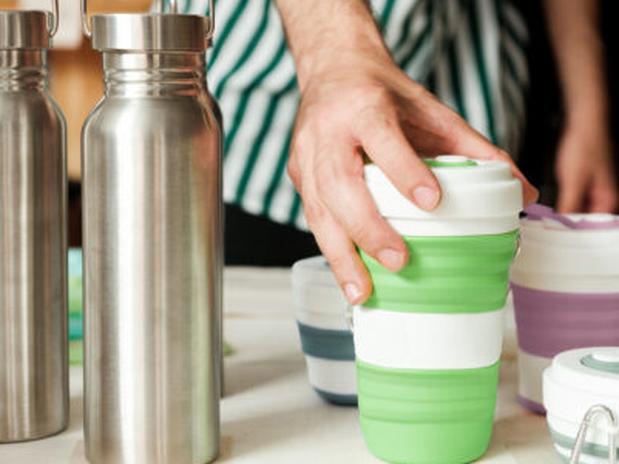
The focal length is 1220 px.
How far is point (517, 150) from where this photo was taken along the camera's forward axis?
5.61 ft

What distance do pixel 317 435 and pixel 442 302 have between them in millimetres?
160

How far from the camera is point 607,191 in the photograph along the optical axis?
5.14ft

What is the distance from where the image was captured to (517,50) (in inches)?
66.0

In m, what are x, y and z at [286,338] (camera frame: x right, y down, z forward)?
(-0.02, 0.10, 1.11)

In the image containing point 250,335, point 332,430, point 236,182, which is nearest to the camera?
point 332,430

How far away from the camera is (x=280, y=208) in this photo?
1.54 meters

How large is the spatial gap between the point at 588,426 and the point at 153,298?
0.26 meters

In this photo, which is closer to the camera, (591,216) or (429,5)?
(591,216)

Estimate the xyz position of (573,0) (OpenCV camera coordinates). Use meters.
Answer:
(0.38, -0.33, 1.72)

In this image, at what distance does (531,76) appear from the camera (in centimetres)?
169

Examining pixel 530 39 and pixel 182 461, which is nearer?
pixel 182 461

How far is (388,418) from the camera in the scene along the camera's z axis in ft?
2.44

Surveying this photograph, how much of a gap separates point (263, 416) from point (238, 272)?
58cm

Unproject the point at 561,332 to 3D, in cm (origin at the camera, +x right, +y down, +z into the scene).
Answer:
(17, 7, 83)

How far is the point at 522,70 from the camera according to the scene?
5.53ft

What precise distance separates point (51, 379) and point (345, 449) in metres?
0.20

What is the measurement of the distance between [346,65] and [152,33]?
0.21m

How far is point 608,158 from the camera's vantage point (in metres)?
1.60

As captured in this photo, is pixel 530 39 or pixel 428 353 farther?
pixel 530 39

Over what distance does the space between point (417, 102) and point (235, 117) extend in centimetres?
74

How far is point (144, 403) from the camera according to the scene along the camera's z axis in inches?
28.5

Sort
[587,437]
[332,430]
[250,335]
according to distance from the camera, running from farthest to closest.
[250,335] > [332,430] > [587,437]
